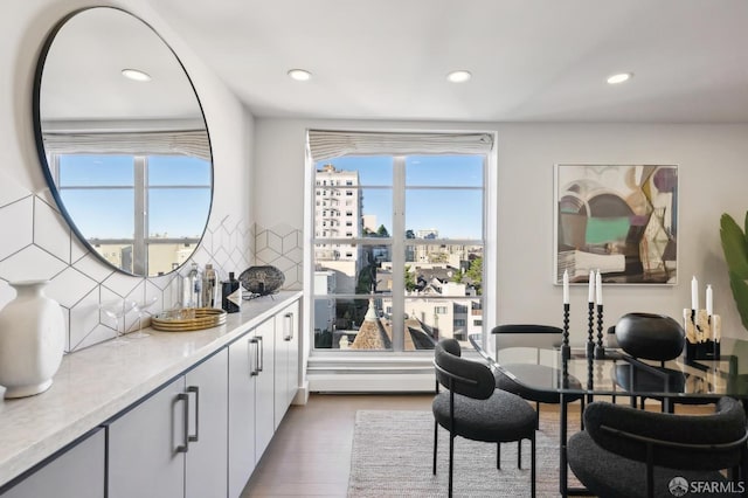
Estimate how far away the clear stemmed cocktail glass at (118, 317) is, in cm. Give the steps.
Opposite edges: (117, 299), (117, 336)
Actual span ≈ 15.0 cm
Span in the image = 336 − 299 = 37 px
Focal length ≈ 360 px
Depth = focal length × actual span / span in the image = 360 × 15.0 / 37 = 145.9 cm
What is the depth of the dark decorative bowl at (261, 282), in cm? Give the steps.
Opposite edges: (238, 279), (285, 279)
Actual span ≈ 33.8 cm
Span in the image = 285 − 238 = 47 px
Depth = focal length × actual span / span in the image = 360 × 33.8 / 47 = 258.9 cm
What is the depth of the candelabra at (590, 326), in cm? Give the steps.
Opposite edges: (591, 301), (590, 357)
Actual span ≈ 30.6 cm
Span in the image = √((591 − 590)² + (357 − 301)²) = 56 px
Depth = focal length × actual span / span in the image = 360 × 30.6 / 56 = 196.7 cm
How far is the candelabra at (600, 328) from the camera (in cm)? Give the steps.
Opposite edges: (600, 303), (600, 359)
Actual span ≈ 30.0 cm
Span in the image = 359 − 303 = 56 px
Depth = focal length × actual span / span in the image = 360 × 30.0 / 56 = 192.9 cm
